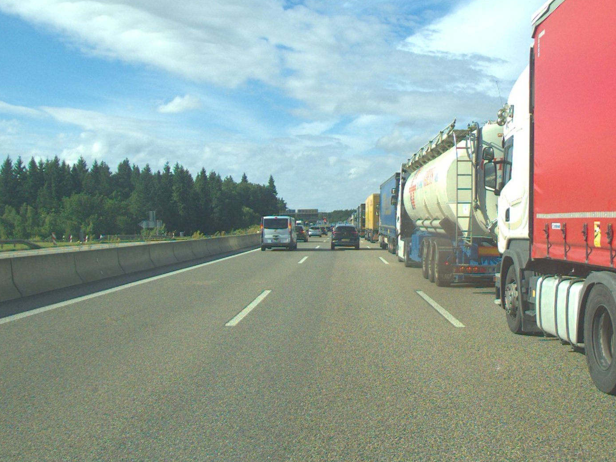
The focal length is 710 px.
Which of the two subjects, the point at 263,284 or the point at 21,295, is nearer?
the point at 21,295

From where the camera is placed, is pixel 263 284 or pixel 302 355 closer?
pixel 302 355

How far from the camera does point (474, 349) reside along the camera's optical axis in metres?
8.72

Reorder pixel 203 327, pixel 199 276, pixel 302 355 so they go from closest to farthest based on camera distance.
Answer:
1. pixel 302 355
2. pixel 203 327
3. pixel 199 276

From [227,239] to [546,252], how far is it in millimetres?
35007

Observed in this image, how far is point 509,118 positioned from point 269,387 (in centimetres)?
608

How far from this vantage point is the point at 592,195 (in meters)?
6.76

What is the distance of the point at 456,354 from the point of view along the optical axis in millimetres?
8420

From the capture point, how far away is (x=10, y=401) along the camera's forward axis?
21.1 ft

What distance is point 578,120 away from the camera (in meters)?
7.31

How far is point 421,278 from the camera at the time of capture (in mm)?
20628

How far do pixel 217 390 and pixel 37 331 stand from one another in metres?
4.73

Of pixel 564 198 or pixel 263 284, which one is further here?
pixel 263 284

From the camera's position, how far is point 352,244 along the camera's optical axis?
4351 centimetres

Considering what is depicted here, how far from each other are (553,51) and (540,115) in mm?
808

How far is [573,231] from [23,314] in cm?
919

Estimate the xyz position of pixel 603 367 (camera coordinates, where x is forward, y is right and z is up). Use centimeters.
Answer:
(661, 281, -124)

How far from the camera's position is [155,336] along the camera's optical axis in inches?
394

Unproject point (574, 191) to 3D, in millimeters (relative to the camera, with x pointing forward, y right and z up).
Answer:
(7306, 2794, 396)

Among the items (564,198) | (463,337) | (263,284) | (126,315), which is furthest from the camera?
(263,284)

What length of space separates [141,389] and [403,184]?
23423 mm

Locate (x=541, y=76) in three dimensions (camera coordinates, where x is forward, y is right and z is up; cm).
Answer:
(857, 287, 181)

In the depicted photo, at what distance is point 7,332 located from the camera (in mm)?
10480
